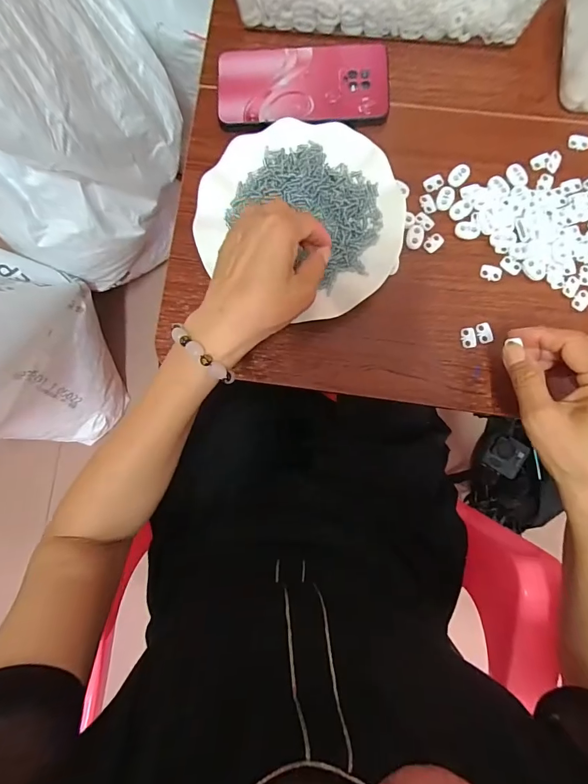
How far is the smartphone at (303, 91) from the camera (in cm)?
38.0
